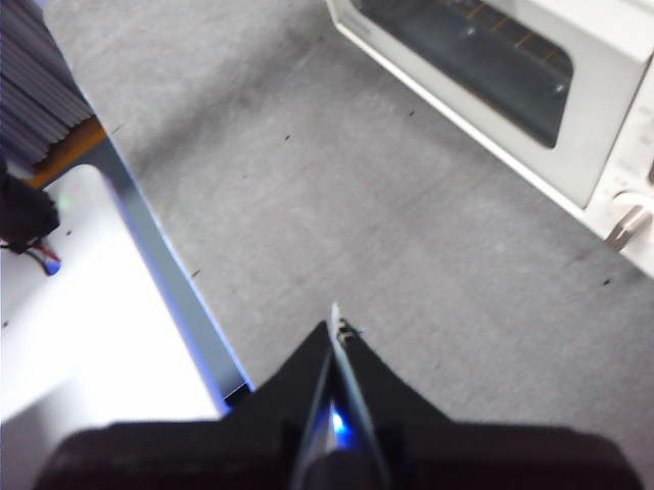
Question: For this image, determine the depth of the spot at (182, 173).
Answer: approx. 47.4 centimetres

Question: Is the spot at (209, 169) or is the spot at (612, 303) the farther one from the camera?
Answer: the spot at (209, 169)

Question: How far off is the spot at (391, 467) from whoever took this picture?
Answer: approx. 6.7 centimetres

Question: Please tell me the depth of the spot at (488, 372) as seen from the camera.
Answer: approx. 32.6 centimetres

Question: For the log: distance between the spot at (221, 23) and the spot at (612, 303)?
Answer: approx. 50.0 centimetres

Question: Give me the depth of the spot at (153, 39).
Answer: approx. 57.0 centimetres

